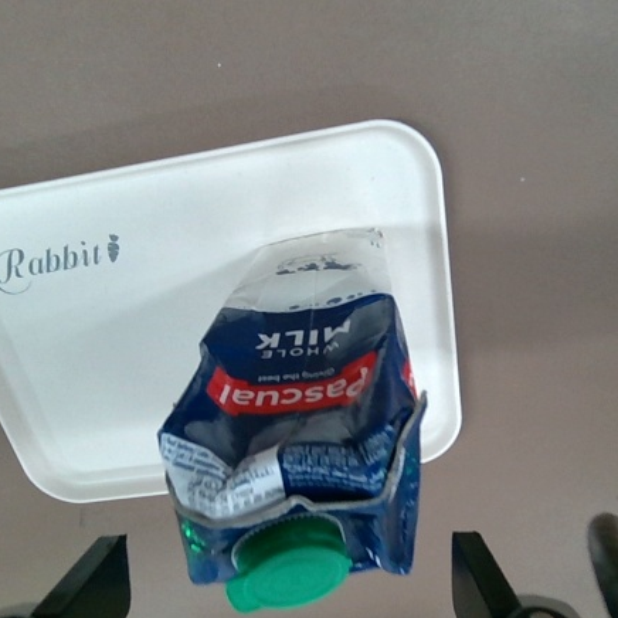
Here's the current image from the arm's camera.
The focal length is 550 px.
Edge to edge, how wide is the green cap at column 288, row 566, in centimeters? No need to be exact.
3
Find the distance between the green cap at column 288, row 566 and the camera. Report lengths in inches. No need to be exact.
6
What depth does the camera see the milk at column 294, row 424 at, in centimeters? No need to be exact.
15
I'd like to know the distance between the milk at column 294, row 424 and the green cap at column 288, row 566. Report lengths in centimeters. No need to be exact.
4
